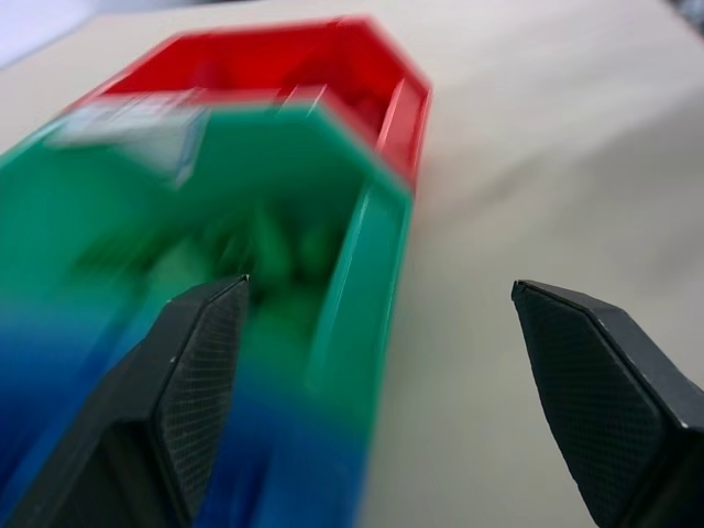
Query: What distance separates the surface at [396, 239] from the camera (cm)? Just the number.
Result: 18.3
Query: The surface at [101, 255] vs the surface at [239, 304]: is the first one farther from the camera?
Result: yes
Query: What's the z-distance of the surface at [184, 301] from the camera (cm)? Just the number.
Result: 7.7
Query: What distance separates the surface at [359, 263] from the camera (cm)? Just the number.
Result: 15.5
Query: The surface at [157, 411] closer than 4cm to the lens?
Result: no
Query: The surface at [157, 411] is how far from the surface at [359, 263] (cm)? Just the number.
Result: 10.4
